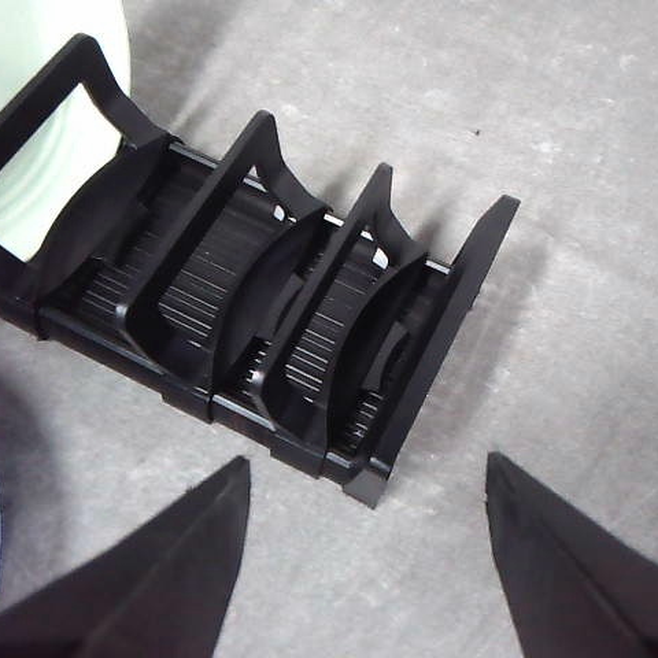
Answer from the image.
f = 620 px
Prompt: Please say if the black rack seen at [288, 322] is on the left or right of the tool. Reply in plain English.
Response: It's left for the black rack.

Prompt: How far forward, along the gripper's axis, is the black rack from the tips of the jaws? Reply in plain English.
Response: About 3.7 inches along the axis.

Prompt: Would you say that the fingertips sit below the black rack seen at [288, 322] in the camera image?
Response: Yes.

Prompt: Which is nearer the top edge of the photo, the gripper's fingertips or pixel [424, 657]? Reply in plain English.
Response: The gripper's fingertips are closer to the top edge than pixel [424, 657].

